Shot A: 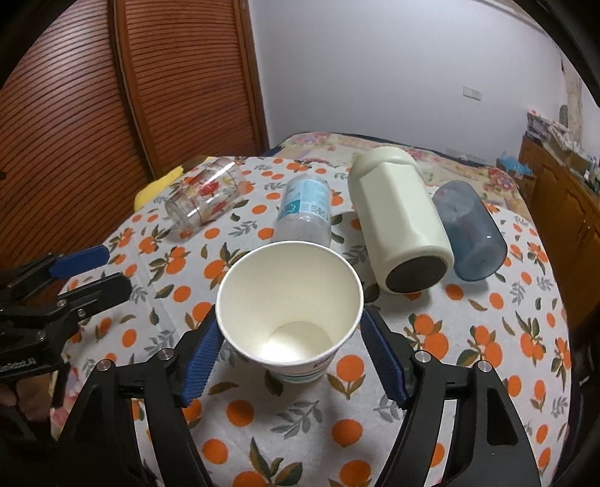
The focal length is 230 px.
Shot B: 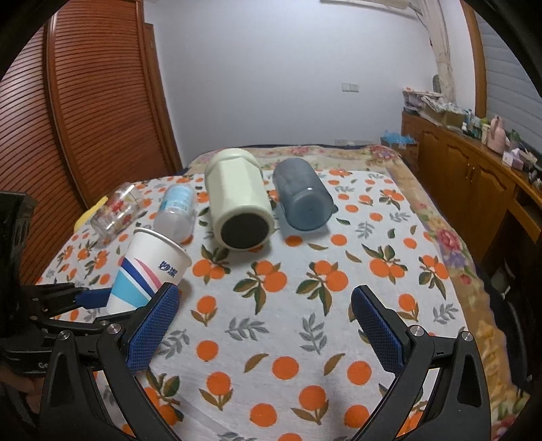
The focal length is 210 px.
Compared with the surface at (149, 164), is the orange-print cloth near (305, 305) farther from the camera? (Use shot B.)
no

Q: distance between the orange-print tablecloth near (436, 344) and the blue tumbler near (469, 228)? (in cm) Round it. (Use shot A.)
From the orange-print tablecloth near (436, 344) to the blue tumbler near (469, 228) it is 11 centimetres.

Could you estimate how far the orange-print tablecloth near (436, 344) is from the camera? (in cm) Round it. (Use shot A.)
From where the picture was taken, the orange-print tablecloth near (436, 344) is about 15 centimetres away.

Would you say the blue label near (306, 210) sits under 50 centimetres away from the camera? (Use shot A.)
yes

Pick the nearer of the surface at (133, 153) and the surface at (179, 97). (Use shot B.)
Of the surface at (133, 153) and the surface at (179, 97), the shallower in depth is the surface at (133, 153).

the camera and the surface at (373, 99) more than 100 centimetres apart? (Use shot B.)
yes

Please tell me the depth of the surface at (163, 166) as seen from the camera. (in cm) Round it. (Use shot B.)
The estimated depth of the surface at (163, 166) from the camera is 124 centimetres.

